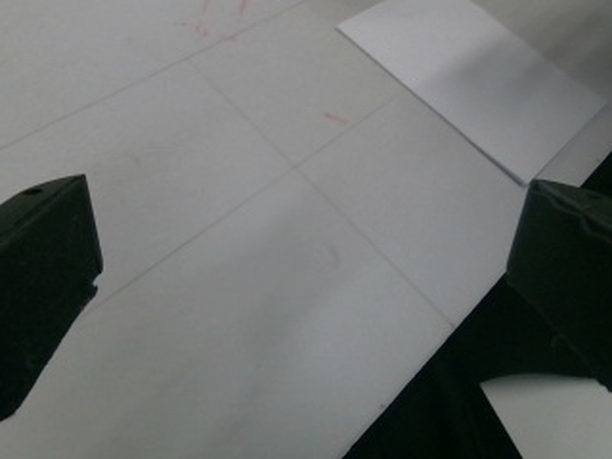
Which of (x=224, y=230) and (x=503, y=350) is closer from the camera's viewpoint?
(x=224, y=230)

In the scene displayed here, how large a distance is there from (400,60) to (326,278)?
0.16 meters

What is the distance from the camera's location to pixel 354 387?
17.1cm

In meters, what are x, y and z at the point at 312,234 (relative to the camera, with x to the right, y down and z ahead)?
(0.003, 0.002, 0.198)

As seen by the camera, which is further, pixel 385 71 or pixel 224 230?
pixel 385 71

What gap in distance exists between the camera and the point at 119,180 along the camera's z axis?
0.619 feet

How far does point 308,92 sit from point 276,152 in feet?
0.15

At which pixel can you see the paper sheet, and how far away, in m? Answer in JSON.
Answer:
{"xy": [484, 79], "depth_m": 0.270}

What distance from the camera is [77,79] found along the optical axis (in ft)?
0.69

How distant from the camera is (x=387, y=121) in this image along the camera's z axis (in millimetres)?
239

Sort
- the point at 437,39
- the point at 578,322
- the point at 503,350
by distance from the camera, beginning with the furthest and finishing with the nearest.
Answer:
the point at 437,39 → the point at 503,350 → the point at 578,322

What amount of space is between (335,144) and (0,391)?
19.0 cm

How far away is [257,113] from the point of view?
0.22 metres

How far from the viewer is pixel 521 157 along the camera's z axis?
0.24m

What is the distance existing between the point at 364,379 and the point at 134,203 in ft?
0.42

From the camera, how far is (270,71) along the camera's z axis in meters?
0.24

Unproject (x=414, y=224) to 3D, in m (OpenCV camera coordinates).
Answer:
(0.053, -0.002, 0.212)

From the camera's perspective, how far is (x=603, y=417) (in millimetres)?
212
